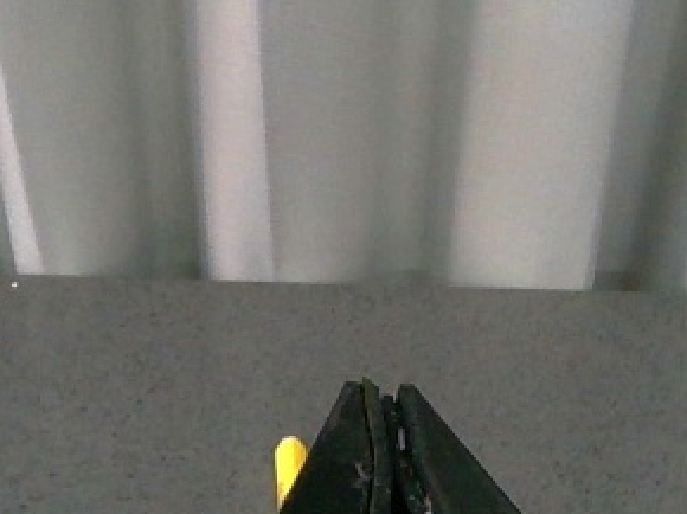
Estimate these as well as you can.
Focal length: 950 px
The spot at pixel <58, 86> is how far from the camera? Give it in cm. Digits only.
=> 55.0
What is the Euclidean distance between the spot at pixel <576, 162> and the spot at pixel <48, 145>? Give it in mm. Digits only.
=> 319
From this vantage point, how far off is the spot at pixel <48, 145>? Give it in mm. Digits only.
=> 566
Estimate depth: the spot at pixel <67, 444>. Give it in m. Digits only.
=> 0.489
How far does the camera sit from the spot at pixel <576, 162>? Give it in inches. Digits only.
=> 22.4
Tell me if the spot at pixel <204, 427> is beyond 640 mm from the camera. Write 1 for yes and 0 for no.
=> 0
